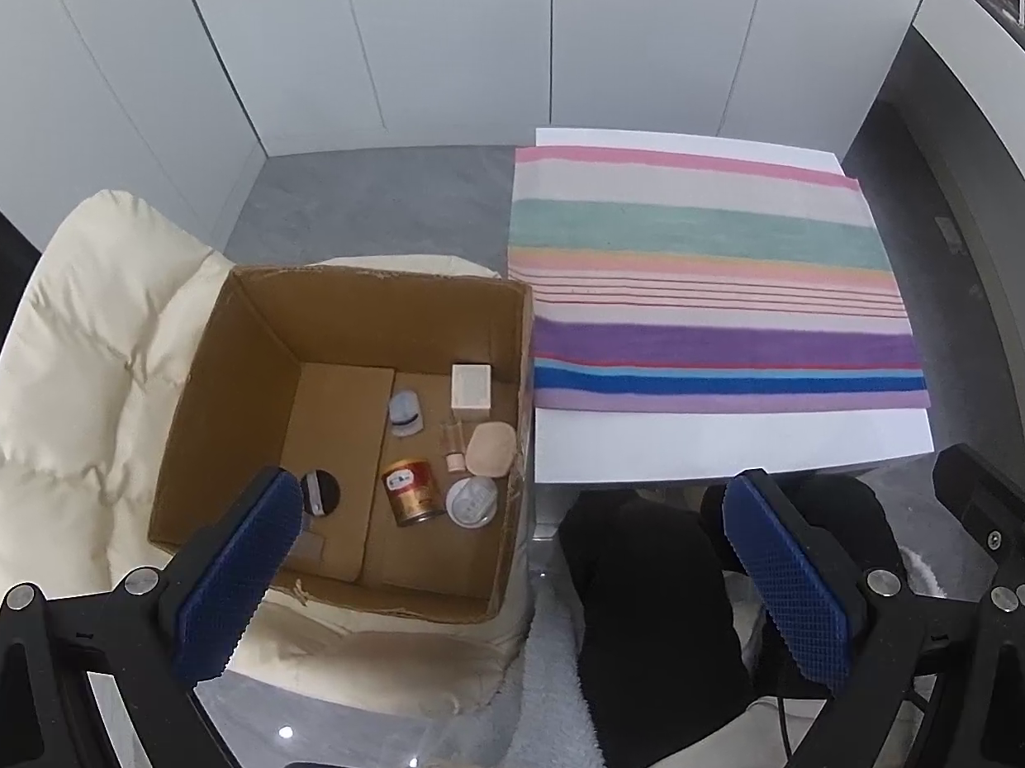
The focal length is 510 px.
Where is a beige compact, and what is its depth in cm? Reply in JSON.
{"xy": [492, 450], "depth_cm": 54.6}
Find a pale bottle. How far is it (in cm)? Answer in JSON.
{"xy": [405, 413], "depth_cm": 57.7}
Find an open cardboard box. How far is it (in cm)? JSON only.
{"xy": [243, 349], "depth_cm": 44.5}
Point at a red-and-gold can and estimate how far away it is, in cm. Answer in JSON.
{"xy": [412, 491], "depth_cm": 49.8}
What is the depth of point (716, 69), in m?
1.014
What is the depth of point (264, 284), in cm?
45.0
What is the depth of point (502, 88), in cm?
124.0
